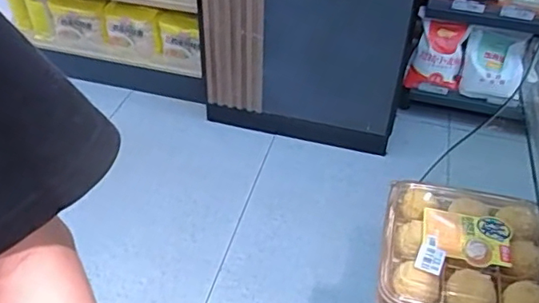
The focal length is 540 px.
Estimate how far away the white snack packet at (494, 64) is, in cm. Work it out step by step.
Edges: (501, 29), (487, 101)
Physical size ≈ 24.5 cm
Size in pixels = √((501 − 487)² + (101 − 29)²) = 73 px
Depth = focal length × physical size / size in pixels = 540 × 24.5 / 73 = 181.2 cm
